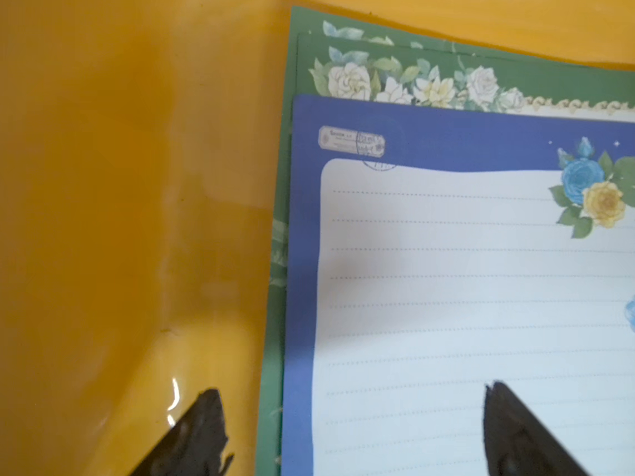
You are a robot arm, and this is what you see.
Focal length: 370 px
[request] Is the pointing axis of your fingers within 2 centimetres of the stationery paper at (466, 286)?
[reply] no
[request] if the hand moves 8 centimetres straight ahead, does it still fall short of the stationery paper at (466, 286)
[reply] no
